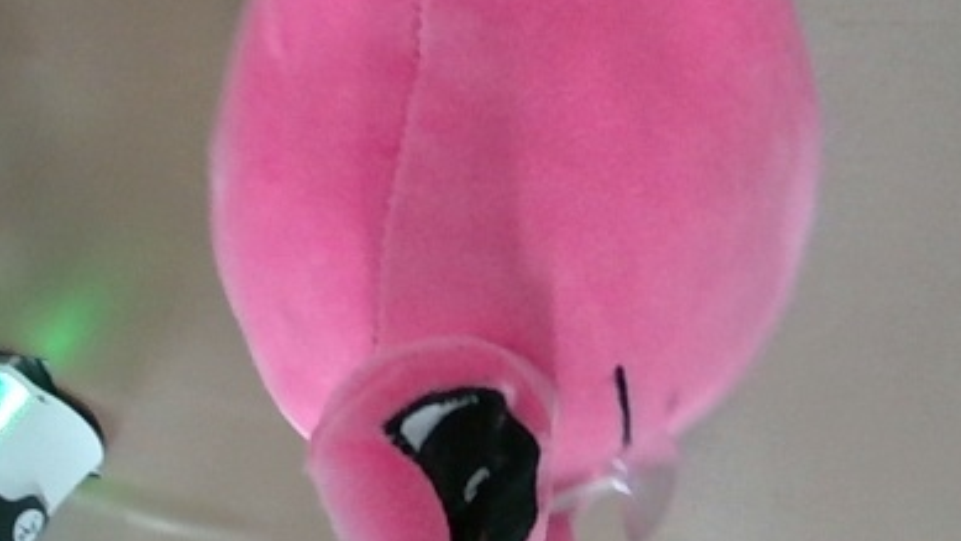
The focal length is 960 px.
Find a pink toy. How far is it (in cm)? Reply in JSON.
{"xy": [515, 154], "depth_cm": 16.5}
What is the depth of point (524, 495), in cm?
15.4
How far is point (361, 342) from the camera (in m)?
0.164
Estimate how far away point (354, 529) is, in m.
0.143
